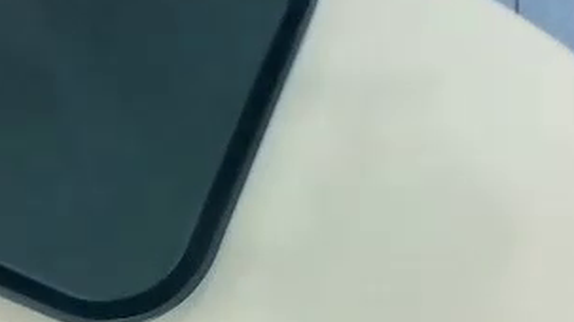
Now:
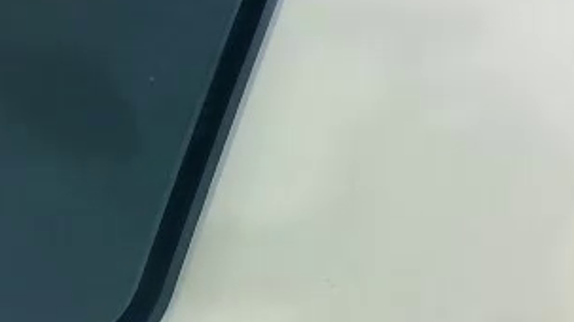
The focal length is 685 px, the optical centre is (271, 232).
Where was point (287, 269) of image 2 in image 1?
[307, 247]
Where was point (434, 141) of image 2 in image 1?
[427, 151]
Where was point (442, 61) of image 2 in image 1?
[434, 88]
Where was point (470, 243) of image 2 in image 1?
[455, 236]
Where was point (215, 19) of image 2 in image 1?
[256, 41]
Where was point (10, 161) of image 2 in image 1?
[85, 142]
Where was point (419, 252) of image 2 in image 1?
[413, 241]
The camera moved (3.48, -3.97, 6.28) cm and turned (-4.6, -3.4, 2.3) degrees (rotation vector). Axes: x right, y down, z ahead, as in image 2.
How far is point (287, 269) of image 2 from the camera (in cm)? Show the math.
Same point in image 1: (307, 247)
Lens distortion: small
Corrected for the turn = (307, 247) rotated by (4.6, 3.4, -2.3) degrees = (348, 190)
Disparity in y = 190 − 269 = -79 px
Pixels from centre = 190 − 232 = -42 px
Depth = (focal length × move down − pixels from centre × move ahead) ÷ disparity = (685 × (-3.97) − (-42) × 6.28) ÷ (-79) = (-2719.45 − (-263.76)) ÷ (-79) = -2455.69 ÷ (-79) = 31.1 cm
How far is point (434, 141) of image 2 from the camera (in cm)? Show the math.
Same point in image 1: (427, 151)
Lens distortion: small
Corrected for the turn = (427, 151) rotated by (4.6, 3.4, -2.3) degrees = (468, 86)
Disparity in y = 86 − 141 = -55 px
Pixels from centre = 86 − 232 = -146 px
Depth = (focal length × move down − pixels from centre × move ahead) ÷ disparity = (685 × (-3.97) − (-146) × 6.28) ÷ (-55) = (-2719.45 − (-916.88)) ÷ (-55) = -1802.57 ÷ (-55) = 32.8 cm
